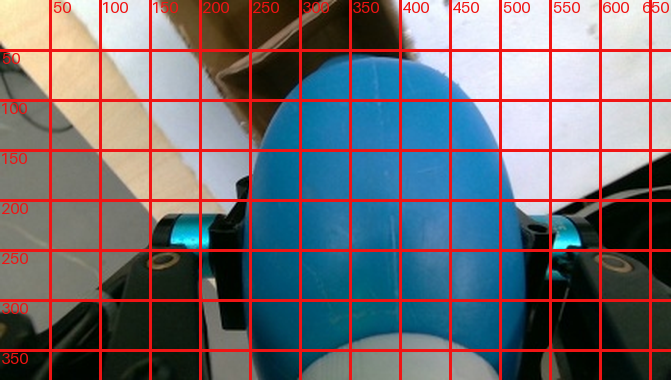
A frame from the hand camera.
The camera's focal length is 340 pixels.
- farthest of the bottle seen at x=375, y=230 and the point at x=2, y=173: The point at x=2, y=173
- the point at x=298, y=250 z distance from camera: 2.6 in
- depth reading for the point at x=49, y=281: 45.6 in
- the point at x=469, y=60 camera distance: 13.2 in
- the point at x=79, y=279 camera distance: 45.6 in
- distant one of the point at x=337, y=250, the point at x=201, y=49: The point at x=201, y=49
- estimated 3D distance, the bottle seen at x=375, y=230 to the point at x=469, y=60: 12.8 in
